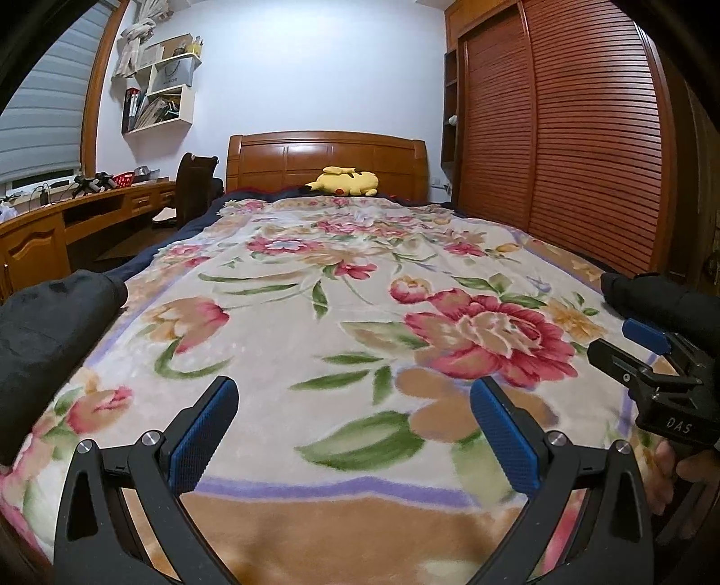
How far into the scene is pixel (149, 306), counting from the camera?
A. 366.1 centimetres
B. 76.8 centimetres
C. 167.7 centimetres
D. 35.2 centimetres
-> D. 35.2 centimetres
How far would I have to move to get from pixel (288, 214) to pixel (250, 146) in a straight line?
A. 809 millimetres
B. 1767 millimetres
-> A. 809 millimetres
